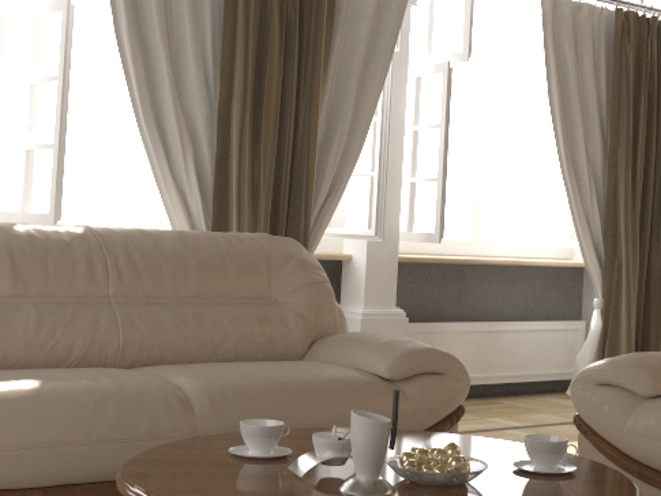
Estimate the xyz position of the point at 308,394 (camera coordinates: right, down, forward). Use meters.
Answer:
(-0.06, 0.45, 3.76)

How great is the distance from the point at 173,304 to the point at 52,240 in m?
0.45

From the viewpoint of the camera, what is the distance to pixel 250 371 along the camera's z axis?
3.80 metres

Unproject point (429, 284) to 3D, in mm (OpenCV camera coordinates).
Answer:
(554, 200, 6716)

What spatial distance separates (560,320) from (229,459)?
4771 millimetres

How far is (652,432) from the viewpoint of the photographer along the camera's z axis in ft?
12.2

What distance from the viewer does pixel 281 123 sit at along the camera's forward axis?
523 centimetres

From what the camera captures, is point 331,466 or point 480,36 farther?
point 480,36

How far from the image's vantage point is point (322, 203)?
215 inches

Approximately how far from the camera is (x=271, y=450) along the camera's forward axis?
295 cm

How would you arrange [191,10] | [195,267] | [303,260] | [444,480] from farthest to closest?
1. [191,10]
2. [303,260]
3. [195,267]
4. [444,480]

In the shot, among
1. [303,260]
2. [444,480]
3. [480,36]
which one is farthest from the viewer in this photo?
[480,36]

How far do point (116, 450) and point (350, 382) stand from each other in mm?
826

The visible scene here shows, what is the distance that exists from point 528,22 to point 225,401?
4.31m

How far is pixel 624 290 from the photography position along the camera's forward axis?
250 inches

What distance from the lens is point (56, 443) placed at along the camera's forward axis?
10.8 feet

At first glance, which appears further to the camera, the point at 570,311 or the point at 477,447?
the point at 570,311

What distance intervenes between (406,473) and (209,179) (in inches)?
107

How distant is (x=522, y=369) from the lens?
23.0ft

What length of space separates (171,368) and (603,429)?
4.55ft

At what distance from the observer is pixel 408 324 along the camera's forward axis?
6.11 m

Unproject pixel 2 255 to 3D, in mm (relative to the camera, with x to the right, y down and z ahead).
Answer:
(-1010, 20, 3862)

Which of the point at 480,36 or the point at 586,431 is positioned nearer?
the point at 586,431
